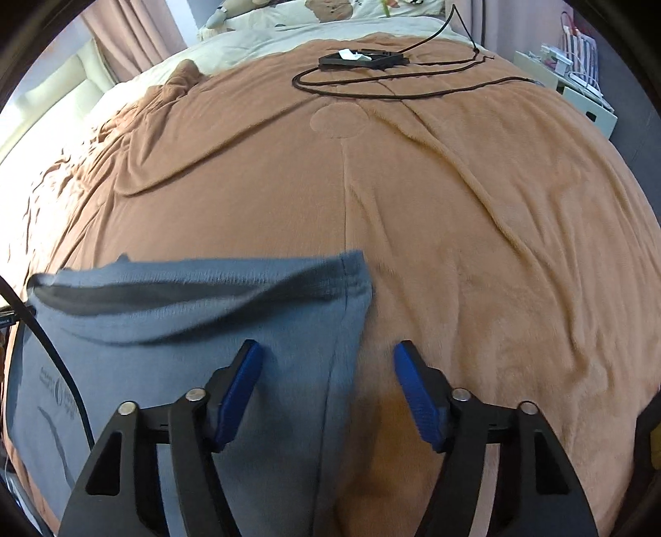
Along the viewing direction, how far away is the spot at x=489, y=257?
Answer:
Approx. 135 millimetres.
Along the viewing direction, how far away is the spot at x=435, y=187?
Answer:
Approx. 157 millimetres.
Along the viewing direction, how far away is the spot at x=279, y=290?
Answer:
Approx. 123 millimetres.
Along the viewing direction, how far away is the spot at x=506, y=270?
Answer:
Approx. 130 millimetres.
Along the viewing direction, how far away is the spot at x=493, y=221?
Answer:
Approx. 140 millimetres.
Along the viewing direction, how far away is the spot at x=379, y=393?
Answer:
Approx. 112 millimetres.
